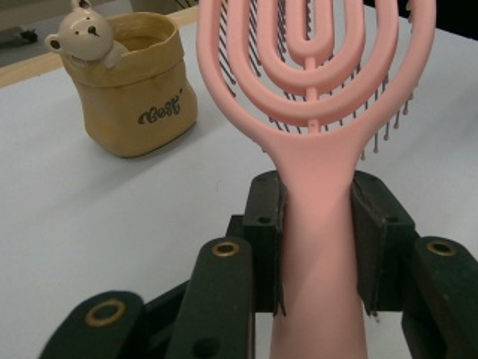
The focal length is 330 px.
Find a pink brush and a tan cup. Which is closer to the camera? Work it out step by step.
Pink brush: at (266, 38), depth: about 9.8 cm
Tan cup: at (138, 94), depth: about 21.4 cm
Compare the depths: 9.8 < 21.4
Closer to the camera: pink brush
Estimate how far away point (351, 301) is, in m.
0.087
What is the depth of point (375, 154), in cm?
25.0
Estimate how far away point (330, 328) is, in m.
0.084
